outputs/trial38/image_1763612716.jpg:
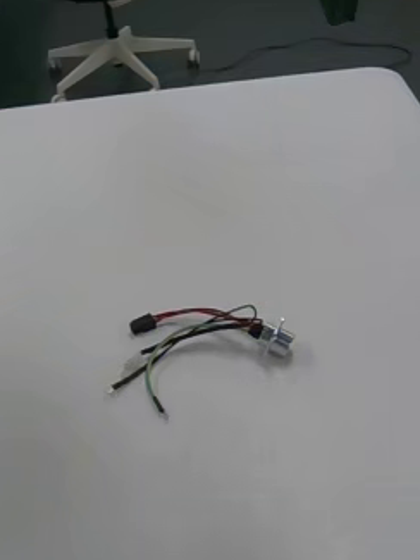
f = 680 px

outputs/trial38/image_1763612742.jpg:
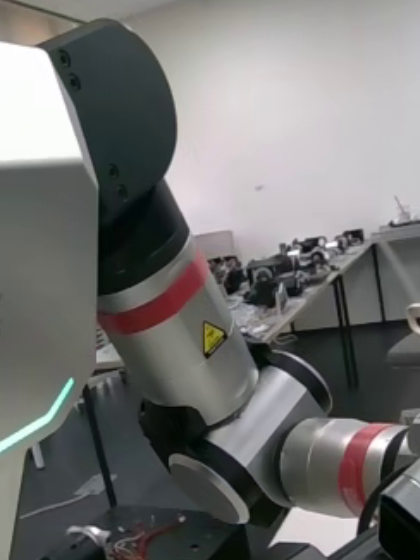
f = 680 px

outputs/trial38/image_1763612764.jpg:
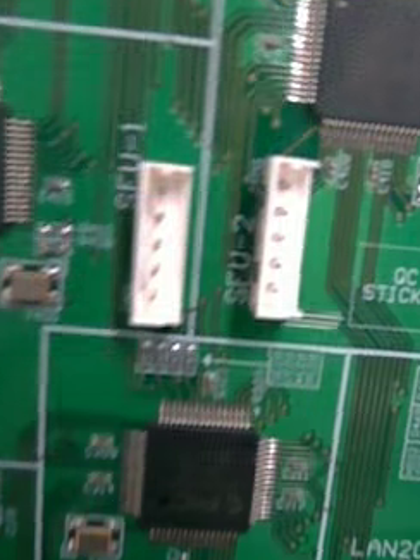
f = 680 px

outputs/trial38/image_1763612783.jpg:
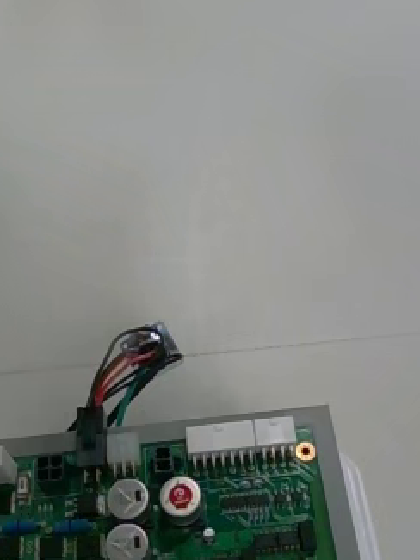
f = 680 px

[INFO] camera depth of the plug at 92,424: 307 millimetres
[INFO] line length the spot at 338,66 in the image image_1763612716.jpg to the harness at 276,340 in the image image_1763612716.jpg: 2582 millimetres
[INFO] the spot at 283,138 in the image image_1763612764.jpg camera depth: 56 millimetres
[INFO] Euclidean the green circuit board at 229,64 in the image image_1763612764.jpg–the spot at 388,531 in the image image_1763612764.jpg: 44 millimetres
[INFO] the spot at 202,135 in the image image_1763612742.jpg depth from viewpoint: 5283 millimetres
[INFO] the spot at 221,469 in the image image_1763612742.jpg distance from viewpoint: 465 millimetres
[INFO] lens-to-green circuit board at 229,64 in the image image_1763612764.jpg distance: 55 millimetres
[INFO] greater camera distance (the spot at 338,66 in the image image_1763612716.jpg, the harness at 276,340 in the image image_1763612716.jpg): The spot at 338,66 in the image image_1763612716.jpg
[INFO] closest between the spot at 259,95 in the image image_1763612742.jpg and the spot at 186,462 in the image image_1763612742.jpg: The spot at 186,462 in the image image_1763612742.jpg
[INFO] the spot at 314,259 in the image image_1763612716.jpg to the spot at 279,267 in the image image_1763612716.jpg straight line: 41 millimetres
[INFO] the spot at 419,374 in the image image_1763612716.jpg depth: 625 millimetres
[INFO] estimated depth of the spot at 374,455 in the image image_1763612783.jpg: 462 millimetres
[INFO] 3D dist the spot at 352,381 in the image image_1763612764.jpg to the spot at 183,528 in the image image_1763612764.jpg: 20 millimetres
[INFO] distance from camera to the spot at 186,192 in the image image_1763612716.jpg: 910 millimetres
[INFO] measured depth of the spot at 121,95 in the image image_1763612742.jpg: 394 millimetres
